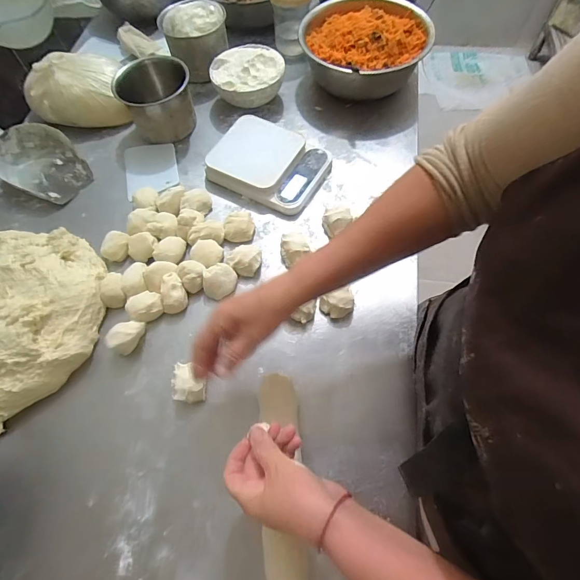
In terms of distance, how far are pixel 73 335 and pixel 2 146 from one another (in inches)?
17.57

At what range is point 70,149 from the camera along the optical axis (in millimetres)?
705

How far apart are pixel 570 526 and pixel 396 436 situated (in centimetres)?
30.9

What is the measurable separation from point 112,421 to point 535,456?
481 mm

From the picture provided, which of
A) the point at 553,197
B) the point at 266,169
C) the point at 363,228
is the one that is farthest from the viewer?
the point at 266,169

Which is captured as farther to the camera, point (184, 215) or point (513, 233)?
point (184, 215)

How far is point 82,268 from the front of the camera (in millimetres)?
541

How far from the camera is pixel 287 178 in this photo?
2.048 feet

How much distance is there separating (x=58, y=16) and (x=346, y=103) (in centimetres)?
164.9

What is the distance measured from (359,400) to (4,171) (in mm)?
755

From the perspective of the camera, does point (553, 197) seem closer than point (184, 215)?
Yes

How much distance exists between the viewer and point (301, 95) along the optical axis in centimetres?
76.6

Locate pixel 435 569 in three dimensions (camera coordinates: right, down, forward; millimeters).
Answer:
(109, 211, 276)

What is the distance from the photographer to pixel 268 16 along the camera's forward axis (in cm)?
81.5

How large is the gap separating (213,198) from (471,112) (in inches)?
65.73

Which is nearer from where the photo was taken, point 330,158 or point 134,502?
point 134,502

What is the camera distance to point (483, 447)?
0.709ft

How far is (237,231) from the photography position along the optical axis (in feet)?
1.904

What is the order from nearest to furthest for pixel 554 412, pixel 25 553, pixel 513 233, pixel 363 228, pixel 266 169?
pixel 554 412 → pixel 513 233 → pixel 363 228 → pixel 25 553 → pixel 266 169

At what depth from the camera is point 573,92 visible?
0.216m

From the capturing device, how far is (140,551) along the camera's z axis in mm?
423

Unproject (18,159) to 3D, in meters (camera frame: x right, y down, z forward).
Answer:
(-0.531, -0.256, 0.715)

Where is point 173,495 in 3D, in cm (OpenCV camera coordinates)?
(-14.2, 24.9, 44.3)
